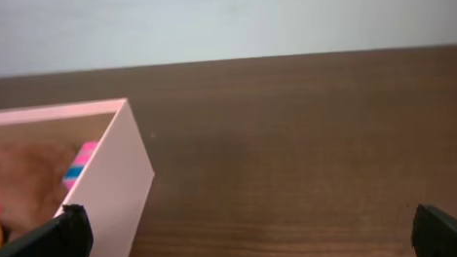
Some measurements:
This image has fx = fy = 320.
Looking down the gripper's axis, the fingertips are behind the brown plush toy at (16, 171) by 17 cm.
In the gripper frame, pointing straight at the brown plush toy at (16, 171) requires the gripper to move down.
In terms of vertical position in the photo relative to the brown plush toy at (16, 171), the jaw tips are further down.
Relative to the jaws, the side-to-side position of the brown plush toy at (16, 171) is 21 cm to the left.
